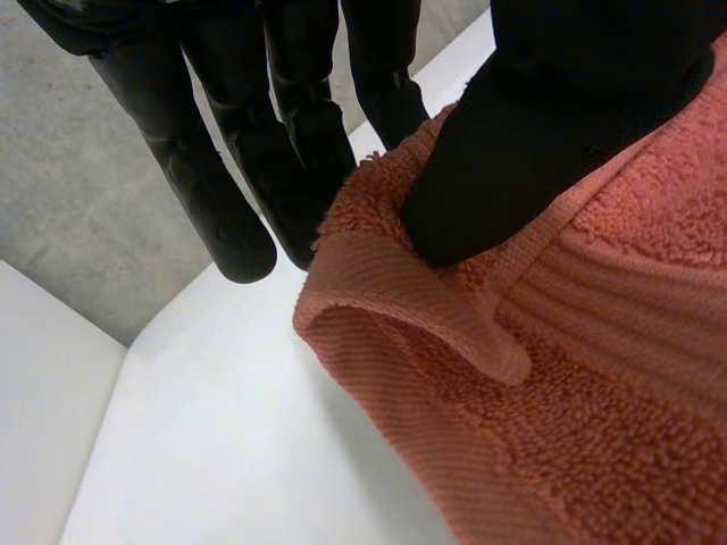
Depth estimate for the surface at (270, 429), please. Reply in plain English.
The camera sees the surface at (270, 429) at a depth of 273 mm.
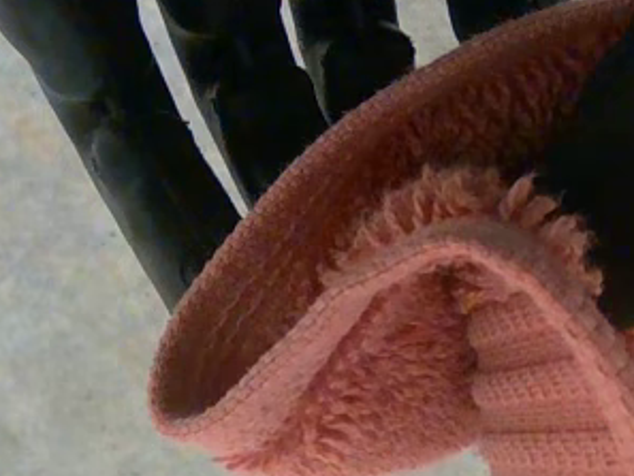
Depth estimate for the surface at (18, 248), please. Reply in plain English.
The camera sees the surface at (18, 248) at a depth of 631 mm.
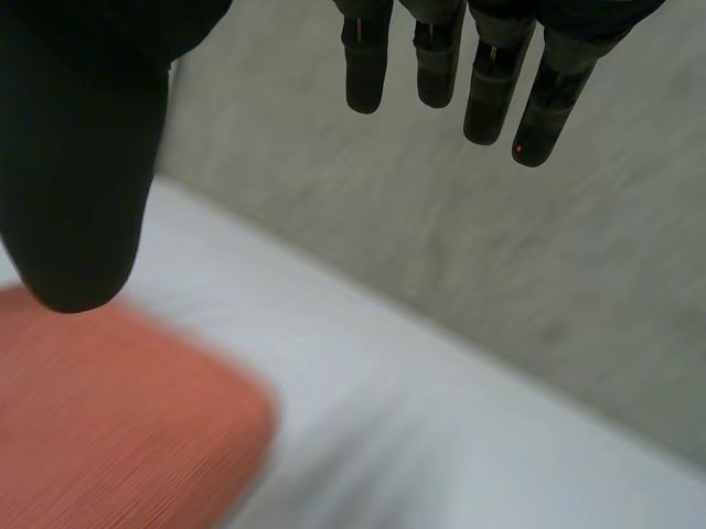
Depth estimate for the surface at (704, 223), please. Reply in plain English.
The camera sees the surface at (704, 223) at a depth of 474 mm.
